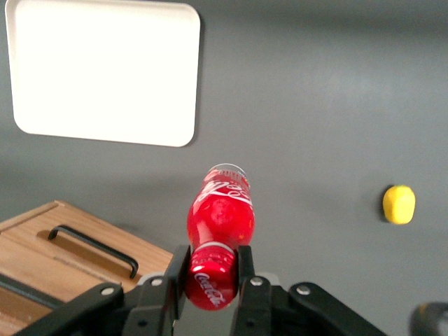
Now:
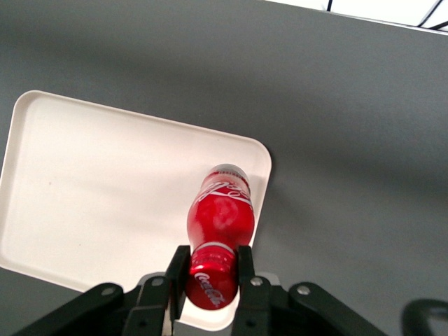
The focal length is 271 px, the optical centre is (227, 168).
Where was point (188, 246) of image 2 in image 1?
on the gripper
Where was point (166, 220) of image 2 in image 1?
[134, 77]
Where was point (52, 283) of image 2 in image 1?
[64, 140]
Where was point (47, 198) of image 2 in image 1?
[45, 77]
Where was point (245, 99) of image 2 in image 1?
out of view
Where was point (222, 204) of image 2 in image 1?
moved
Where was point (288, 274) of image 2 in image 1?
[224, 101]
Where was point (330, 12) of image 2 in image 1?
out of view
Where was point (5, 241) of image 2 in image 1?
[23, 116]
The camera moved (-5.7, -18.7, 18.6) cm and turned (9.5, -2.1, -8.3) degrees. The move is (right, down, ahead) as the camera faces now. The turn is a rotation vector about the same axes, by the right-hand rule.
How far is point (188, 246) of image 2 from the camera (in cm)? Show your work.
Same point in image 1: it moves with the camera, so can't triangulate
Depth ≈ 14.8 cm
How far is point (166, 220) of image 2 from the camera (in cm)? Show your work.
Same point in image 1: (134, 77)
Lens distortion: small
Corrected for the turn = (134, 77) rotated by (-9.5, 2.1, 8.3) degrees = (159, 114)
Parallax in y = 114 − 220 = -106 px
Pixels from centre = 114 − 168 = -54 px
Depth = (focal length × move down − pixels from centre × move ahead) / parallax = (271 × (-18.7) − (-54) × 18.6) / (-106) = (-5067.7 − (-1004.4)) / (-106) = -4063.3 / (-106) = 38.3 cm
